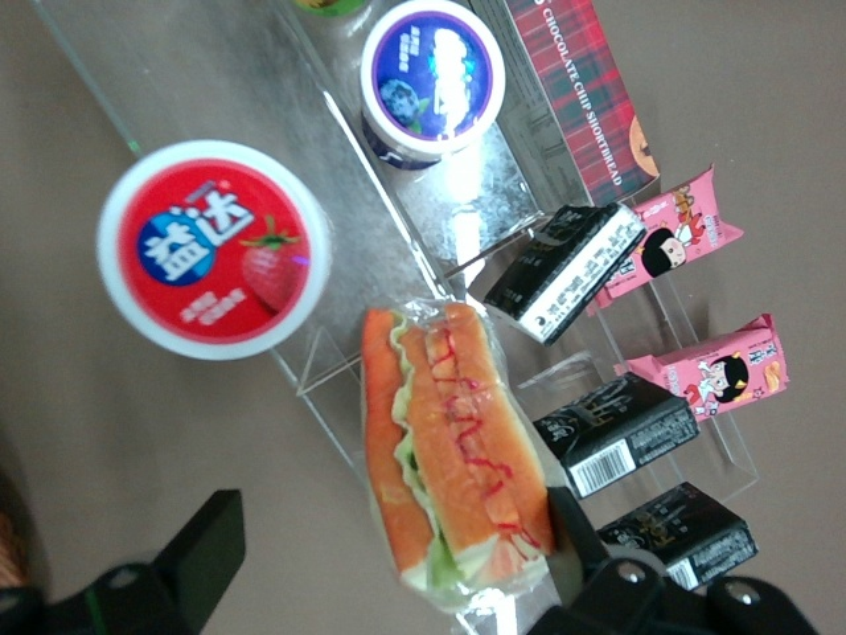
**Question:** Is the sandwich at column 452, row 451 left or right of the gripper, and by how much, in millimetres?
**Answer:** About 16 millimetres right.

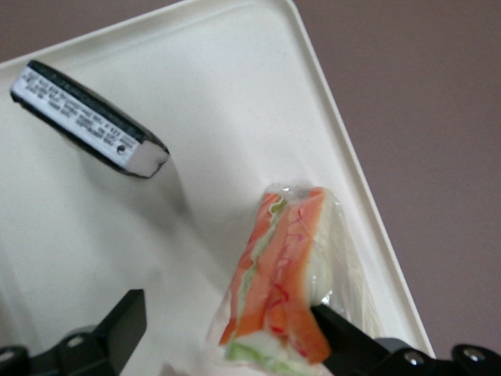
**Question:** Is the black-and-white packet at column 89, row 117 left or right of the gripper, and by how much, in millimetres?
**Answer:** About 77 millimetres left.

